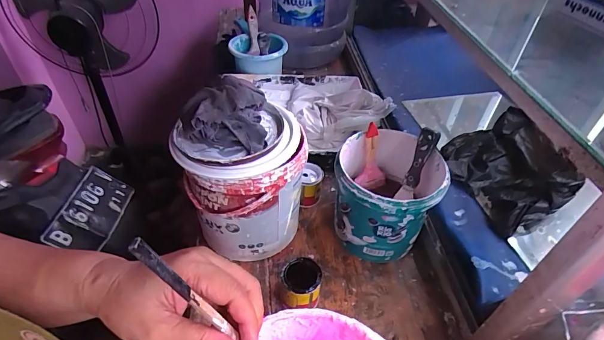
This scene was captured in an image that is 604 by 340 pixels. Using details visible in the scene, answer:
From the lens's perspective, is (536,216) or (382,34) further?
(382,34)

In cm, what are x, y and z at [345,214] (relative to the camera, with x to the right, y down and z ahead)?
(6.8, 7.0, 56.7)

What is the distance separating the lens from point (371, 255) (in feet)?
1.931

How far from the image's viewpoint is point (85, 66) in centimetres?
120.4

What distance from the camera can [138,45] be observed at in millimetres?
1252

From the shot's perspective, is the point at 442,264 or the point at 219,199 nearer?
the point at 219,199

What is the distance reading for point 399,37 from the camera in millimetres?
1135

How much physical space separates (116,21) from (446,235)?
1174 mm

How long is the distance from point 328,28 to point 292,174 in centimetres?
61.1

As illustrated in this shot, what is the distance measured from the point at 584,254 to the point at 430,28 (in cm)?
103.1

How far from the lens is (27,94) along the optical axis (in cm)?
65.0

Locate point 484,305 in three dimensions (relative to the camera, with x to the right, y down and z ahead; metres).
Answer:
(0.245, 0.182, 0.483)

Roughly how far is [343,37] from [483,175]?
22.09 inches

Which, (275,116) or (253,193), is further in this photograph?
(275,116)

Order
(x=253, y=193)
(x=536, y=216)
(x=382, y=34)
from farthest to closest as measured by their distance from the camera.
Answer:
1. (x=382, y=34)
2. (x=536, y=216)
3. (x=253, y=193)

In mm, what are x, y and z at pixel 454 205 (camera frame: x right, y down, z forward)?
(264, 61, 624)

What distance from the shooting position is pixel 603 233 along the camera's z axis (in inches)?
11.46

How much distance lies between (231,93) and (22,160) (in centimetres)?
46.0

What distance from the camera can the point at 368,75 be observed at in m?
0.954

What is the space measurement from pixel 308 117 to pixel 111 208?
49.3 cm

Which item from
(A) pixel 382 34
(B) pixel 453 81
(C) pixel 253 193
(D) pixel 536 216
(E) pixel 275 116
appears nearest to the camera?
(C) pixel 253 193

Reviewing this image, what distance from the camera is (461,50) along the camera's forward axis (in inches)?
37.51

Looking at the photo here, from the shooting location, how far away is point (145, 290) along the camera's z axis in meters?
0.256
